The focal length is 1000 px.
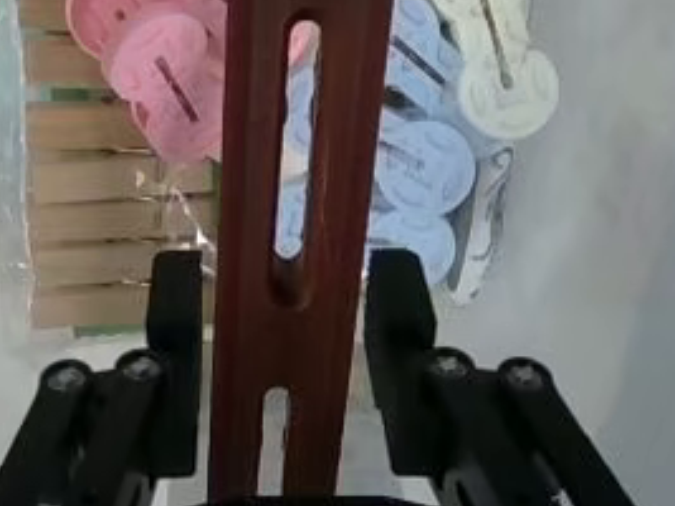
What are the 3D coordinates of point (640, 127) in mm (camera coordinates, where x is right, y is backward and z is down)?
(91, -312, -39)

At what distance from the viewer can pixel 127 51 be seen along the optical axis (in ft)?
0.73

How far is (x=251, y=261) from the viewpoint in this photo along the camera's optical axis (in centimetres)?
14.2

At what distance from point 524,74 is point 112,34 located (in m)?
0.10

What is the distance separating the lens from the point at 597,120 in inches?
12.15

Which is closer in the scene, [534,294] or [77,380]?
[77,380]

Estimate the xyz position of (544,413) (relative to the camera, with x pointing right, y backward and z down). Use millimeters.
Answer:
(30, -154, 24)

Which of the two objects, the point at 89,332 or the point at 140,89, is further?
the point at 89,332

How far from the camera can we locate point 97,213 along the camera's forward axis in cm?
27.0

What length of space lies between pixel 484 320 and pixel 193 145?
13.5cm

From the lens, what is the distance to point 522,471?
14.6 centimetres

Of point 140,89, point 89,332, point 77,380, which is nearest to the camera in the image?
point 77,380

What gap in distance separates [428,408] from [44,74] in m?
0.15

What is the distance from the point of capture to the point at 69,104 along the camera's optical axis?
0.835 ft

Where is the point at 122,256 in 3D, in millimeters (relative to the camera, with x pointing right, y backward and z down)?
(-61, -279, 1)

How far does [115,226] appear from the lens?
0.896 ft

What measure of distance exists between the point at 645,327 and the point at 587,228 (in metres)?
0.05

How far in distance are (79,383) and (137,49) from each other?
0.10 metres

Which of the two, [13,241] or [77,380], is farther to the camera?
[13,241]

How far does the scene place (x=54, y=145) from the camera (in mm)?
256

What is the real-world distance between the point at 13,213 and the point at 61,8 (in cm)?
7.0

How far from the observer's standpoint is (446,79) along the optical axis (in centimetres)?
26.0

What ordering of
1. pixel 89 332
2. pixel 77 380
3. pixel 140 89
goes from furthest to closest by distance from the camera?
pixel 89 332, pixel 140 89, pixel 77 380
